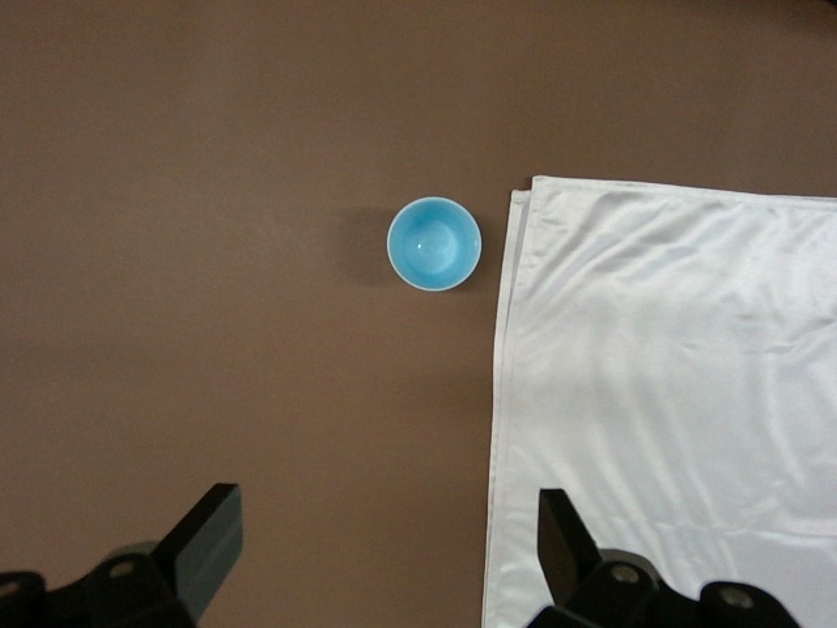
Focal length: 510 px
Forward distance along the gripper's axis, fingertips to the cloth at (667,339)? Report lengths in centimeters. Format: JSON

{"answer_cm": 34.9}

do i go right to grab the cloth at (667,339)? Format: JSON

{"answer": true}

